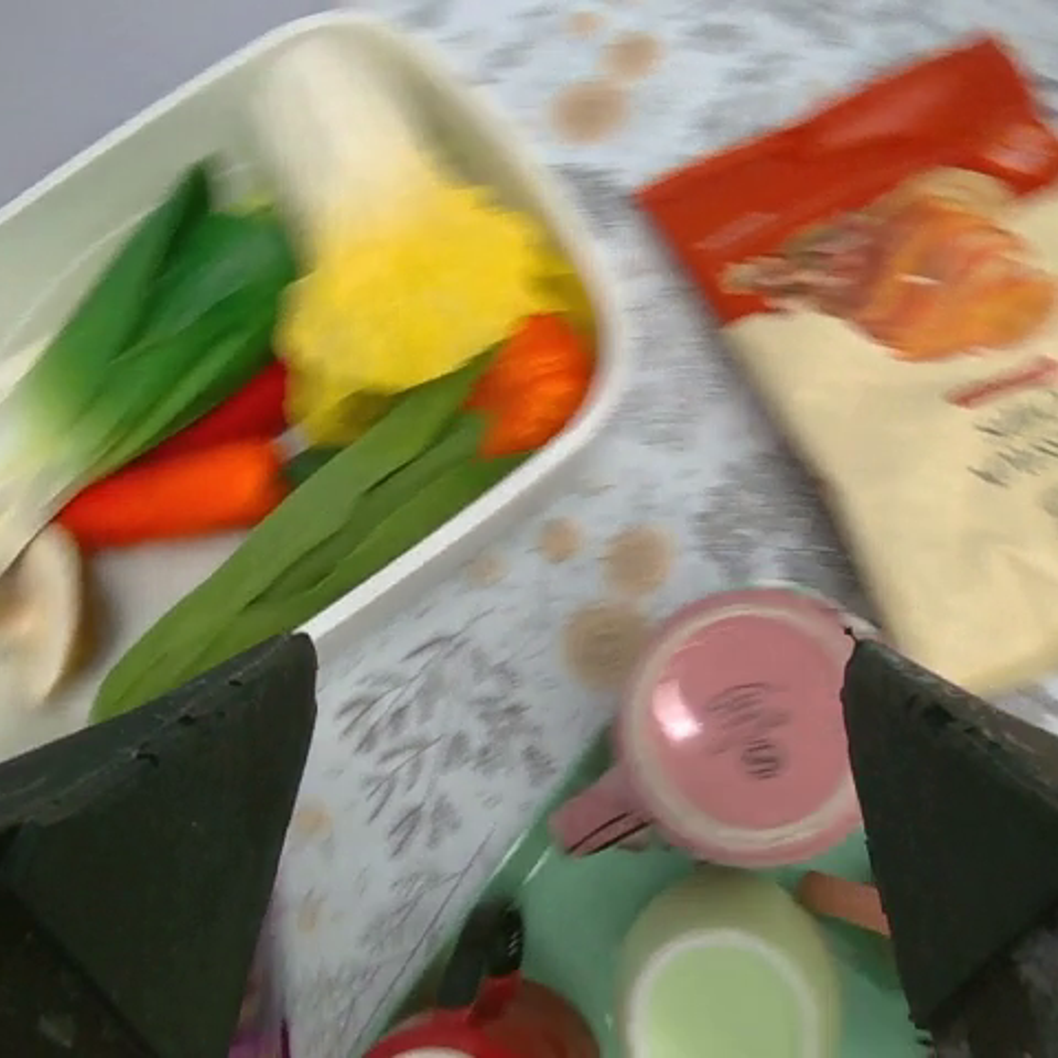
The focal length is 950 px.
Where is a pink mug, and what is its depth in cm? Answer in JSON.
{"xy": [728, 776], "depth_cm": 28.6}
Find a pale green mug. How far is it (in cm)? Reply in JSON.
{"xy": [728, 964], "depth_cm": 28.3}
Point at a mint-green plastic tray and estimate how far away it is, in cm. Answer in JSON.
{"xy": [585, 893], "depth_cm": 39.4}
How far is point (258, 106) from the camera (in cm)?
43.8
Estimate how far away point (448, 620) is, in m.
0.439
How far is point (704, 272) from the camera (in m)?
0.440
